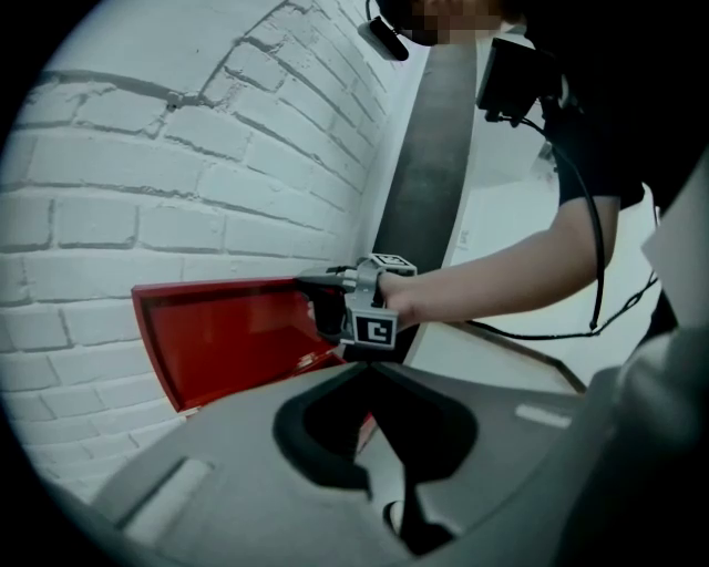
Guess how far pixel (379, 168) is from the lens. Approximately 0.403 meters.
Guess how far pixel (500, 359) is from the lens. Approximately 2.031 meters.
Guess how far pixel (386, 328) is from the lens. Approximately 0.193 meters.
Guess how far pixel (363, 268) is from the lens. Approximately 0.246 meters.
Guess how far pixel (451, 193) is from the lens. Approximately 0.359 meters.
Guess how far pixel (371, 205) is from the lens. Approximately 0.432 meters.
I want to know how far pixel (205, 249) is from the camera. Approximately 0.181 meters.
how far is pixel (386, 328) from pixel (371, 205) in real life Approximately 0.356 meters.
